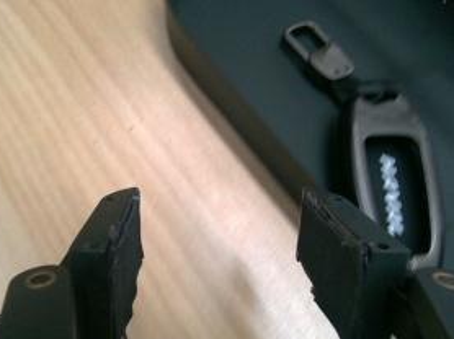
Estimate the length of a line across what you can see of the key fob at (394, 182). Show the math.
True size ≈ 3.9 cm
Edge pixels: (340, 189), (434, 177)
Size in the image = sqrt((434 - 340)^2 + (189 - 177)^2) = 95 px
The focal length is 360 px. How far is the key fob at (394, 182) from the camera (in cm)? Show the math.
Distance = focal length * true size / size in the image = 360 * 3.9 / 95 = 14.8 cm
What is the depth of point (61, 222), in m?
0.164
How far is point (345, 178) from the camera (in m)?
0.154
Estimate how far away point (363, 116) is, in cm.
15.6
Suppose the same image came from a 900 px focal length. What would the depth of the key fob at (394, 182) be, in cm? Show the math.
Distance = focal length * true size / size in the image = 900 * 3.9 / 95 = 36.9 cm
